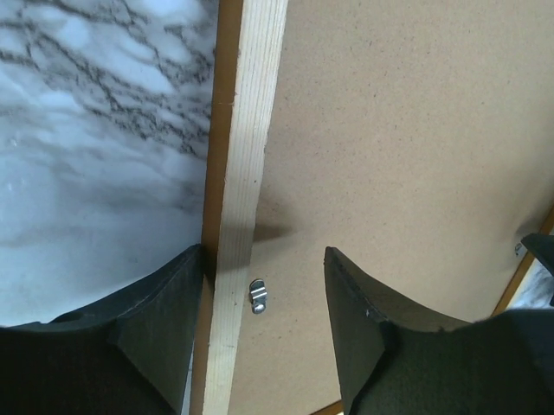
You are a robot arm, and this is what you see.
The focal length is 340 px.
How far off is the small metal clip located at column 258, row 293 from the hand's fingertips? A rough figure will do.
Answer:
About 1 inch
